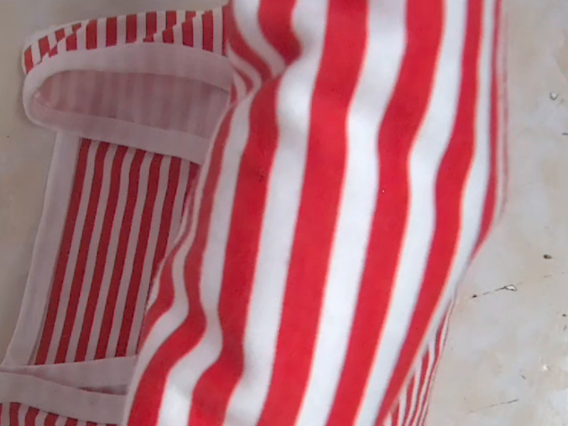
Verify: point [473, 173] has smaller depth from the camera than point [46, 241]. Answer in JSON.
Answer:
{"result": true}
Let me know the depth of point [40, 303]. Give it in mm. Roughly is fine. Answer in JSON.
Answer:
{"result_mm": 248}
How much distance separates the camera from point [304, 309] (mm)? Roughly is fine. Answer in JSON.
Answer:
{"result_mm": 87}
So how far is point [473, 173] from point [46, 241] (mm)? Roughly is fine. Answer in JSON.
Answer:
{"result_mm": 213}
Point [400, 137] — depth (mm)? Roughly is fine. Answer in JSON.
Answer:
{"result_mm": 93}
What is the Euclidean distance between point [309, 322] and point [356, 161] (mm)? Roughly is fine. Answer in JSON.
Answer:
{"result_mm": 24}
